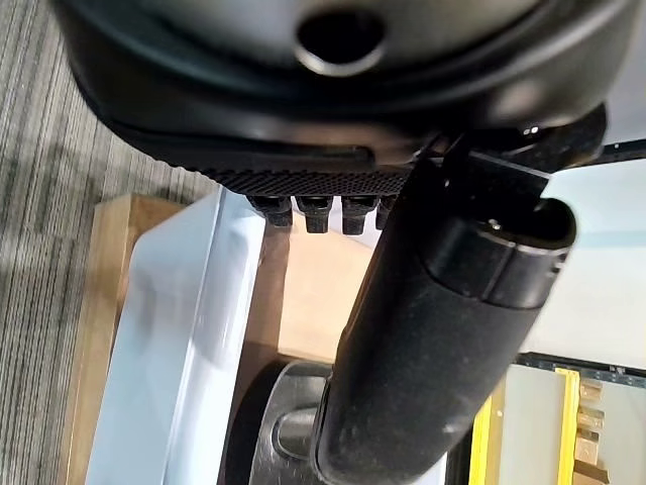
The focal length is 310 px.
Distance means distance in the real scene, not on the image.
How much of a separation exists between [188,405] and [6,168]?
1.650 ft

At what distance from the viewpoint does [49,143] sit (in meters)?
0.458

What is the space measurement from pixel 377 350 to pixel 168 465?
174 millimetres

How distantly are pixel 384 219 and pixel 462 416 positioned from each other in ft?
0.325

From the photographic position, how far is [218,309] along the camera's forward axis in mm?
174

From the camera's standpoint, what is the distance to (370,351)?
0.211 feet

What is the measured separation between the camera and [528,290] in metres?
0.052

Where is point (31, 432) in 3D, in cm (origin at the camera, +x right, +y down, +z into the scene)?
(-45.7, 26.7, 44.9)

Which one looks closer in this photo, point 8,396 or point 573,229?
point 573,229

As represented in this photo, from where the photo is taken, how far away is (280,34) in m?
0.040

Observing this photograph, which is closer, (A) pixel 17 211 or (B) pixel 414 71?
(B) pixel 414 71

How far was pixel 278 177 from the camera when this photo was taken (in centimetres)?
8.0

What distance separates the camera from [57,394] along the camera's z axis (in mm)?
472

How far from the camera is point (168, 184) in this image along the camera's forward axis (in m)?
0.616

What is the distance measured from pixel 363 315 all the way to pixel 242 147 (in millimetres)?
41

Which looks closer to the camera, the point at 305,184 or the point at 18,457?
the point at 305,184

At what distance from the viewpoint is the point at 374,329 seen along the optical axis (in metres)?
0.063

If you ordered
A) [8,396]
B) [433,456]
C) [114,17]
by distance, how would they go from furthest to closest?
[8,396], [433,456], [114,17]

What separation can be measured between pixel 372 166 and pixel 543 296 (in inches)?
1.55

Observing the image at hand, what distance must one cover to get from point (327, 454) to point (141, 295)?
0.282 meters

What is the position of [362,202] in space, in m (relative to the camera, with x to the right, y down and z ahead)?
(0.011, -0.022, 0.127)

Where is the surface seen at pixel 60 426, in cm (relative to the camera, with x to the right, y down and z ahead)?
(-43.4, 27.0, 47.4)

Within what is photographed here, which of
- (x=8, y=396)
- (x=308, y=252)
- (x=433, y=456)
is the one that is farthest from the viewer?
(x=8, y=396)
